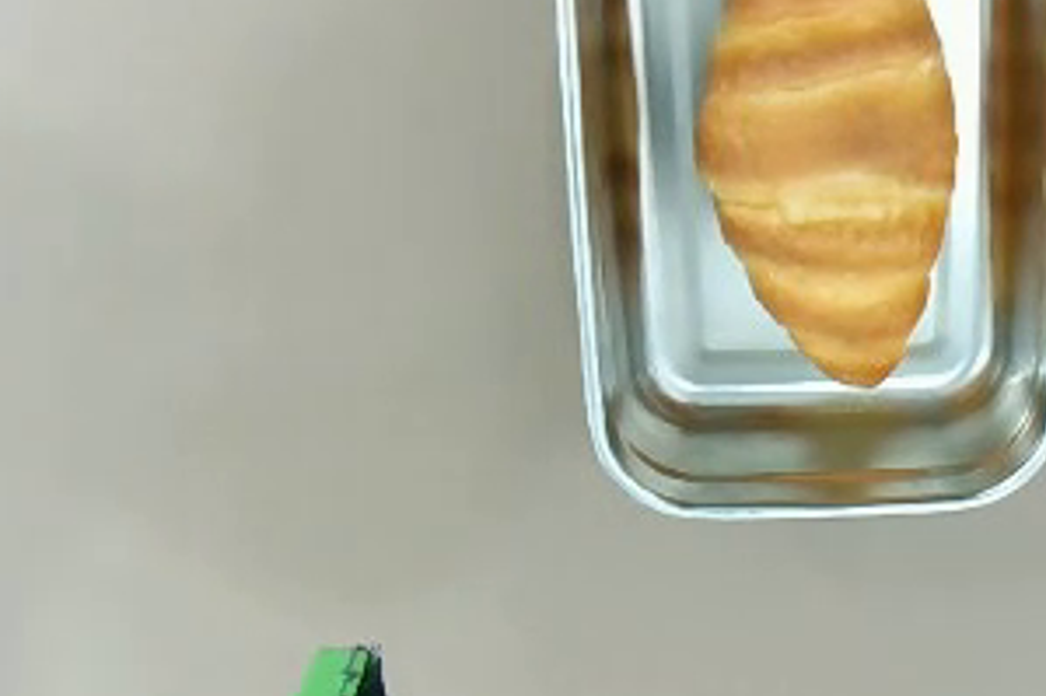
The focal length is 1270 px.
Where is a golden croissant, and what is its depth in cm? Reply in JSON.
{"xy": [827, 124], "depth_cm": 31.1}
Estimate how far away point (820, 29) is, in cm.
31.1
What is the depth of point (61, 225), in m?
0.38
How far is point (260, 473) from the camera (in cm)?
40.7
